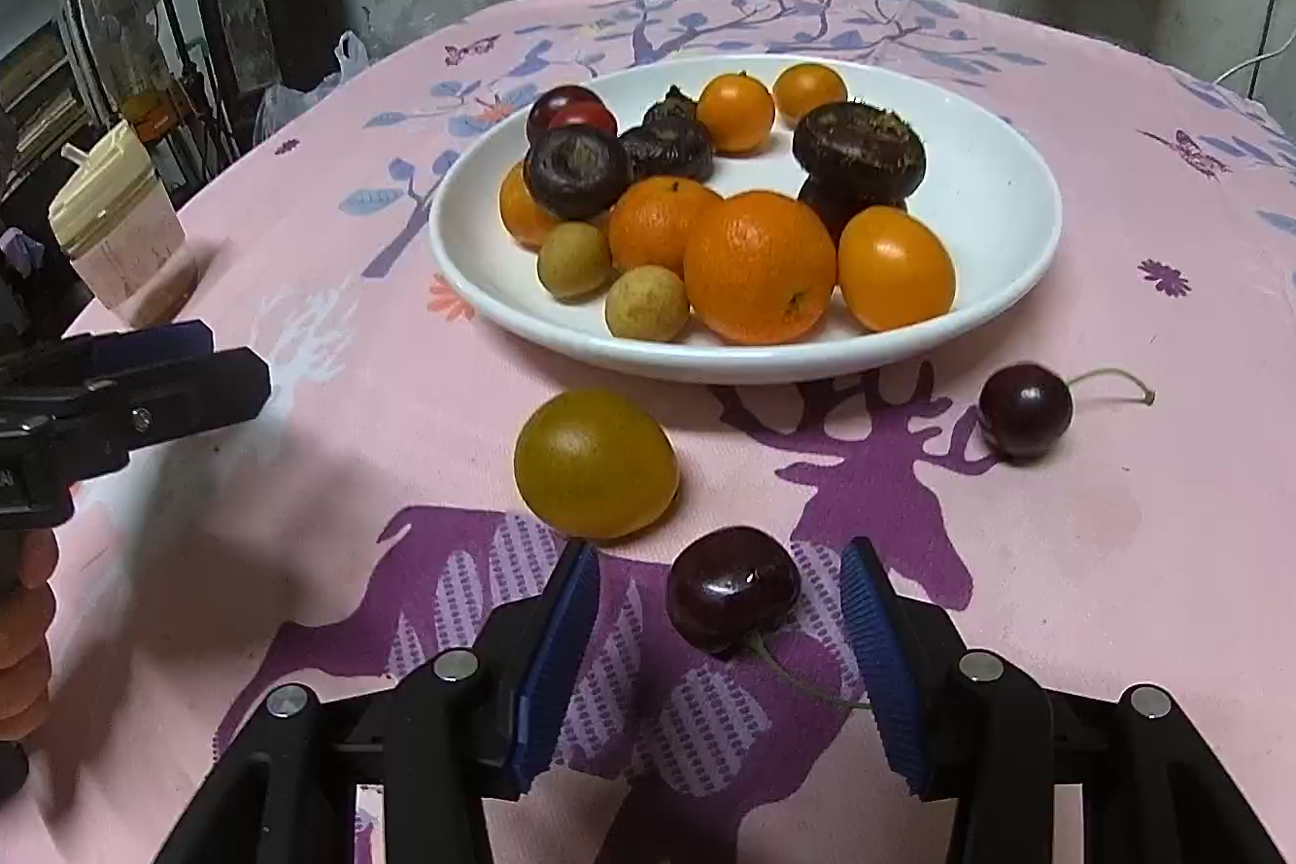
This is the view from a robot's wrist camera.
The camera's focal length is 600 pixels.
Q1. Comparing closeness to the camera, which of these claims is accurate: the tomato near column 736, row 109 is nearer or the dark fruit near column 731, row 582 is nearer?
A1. The dark fruit is nearer.

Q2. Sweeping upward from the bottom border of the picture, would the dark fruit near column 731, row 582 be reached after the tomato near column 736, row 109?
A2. No.

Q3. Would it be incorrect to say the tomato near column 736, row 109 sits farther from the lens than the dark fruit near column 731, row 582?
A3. No.

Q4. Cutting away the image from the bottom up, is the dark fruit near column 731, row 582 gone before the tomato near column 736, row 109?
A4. Yes.

